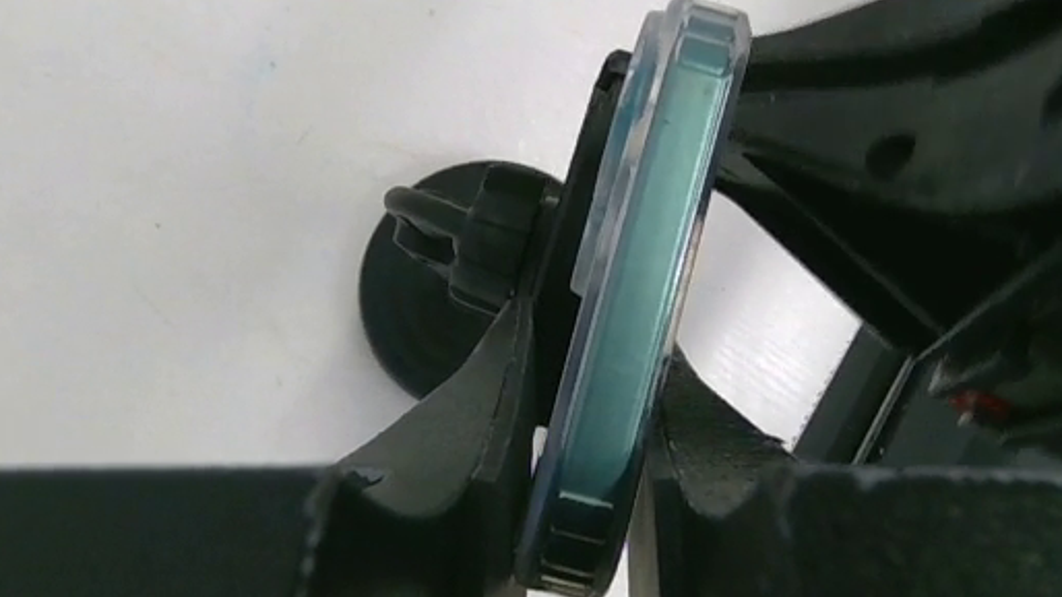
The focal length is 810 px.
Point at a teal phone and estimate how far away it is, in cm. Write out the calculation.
Location: (658, 197)
Edge pixels: (551, 589), (702, 3)
Size in the image = √((702 − 551)² + (589 − 3)²) = 605 px
Physical size ≈ 7.5 cm
Depth = focal length × physical size / size in the image = 810 × 7.5 / 605 = 10.0 cm
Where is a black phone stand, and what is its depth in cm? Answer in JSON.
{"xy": [422, 310], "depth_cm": 32.5}
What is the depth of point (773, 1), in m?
0.397
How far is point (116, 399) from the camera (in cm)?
32.2
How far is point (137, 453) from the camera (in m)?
0.321
